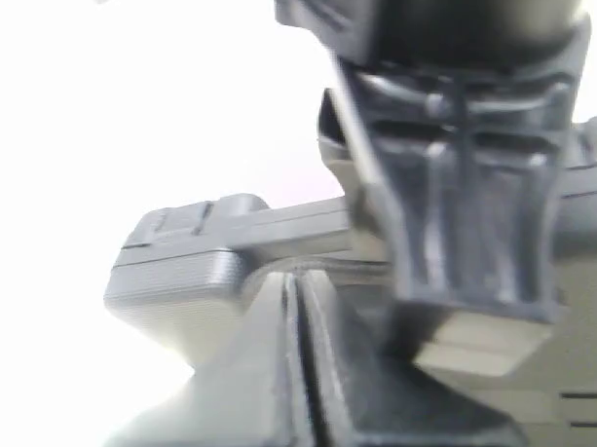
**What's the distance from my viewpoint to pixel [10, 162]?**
35.7 cm

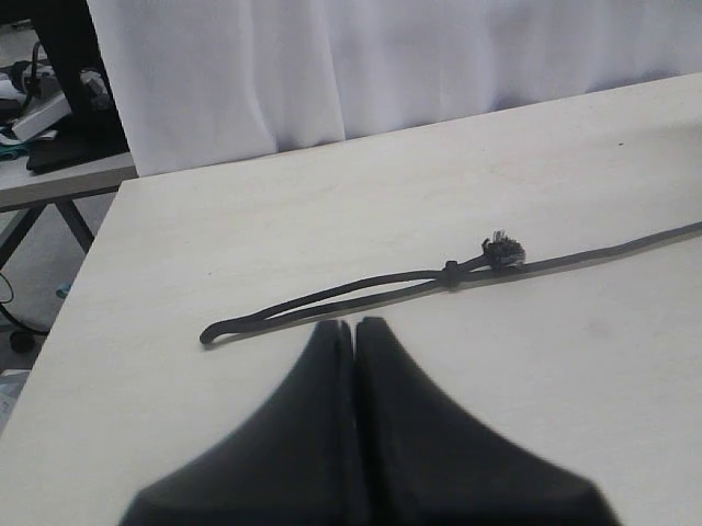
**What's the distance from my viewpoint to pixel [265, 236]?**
52.5 cm

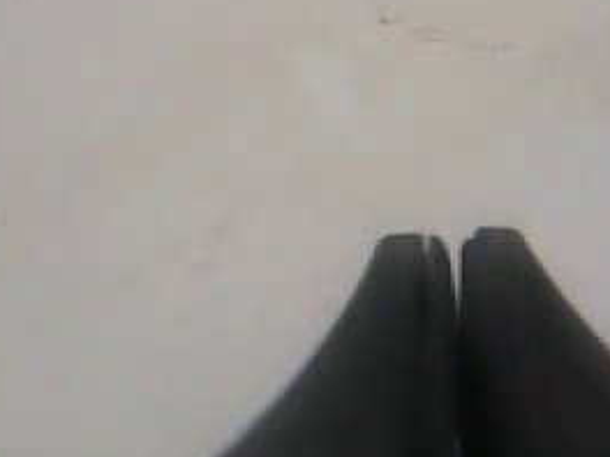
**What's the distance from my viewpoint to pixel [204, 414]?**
29.3 cm

